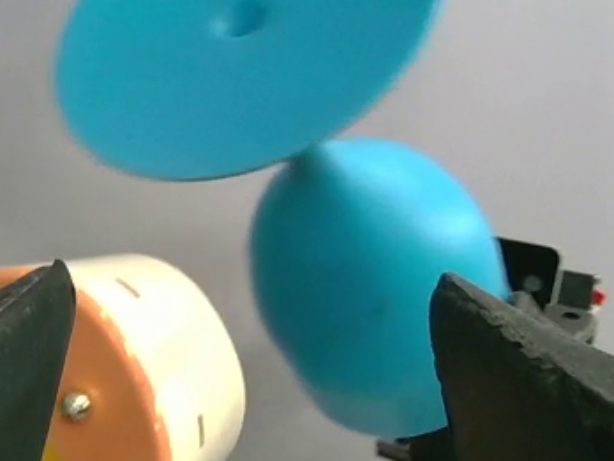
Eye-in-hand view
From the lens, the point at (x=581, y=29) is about 581 mm away.
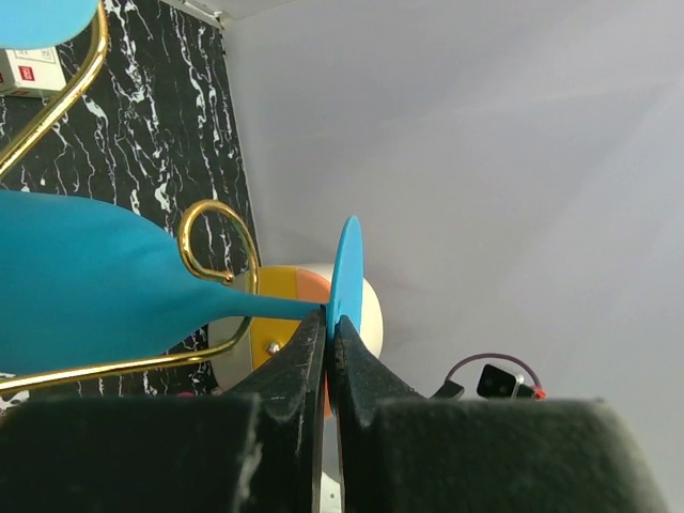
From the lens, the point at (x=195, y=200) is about 660 mm away.
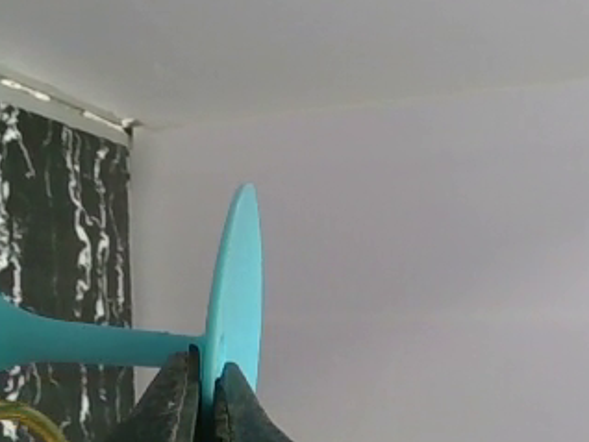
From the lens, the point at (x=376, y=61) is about 729 mm away.
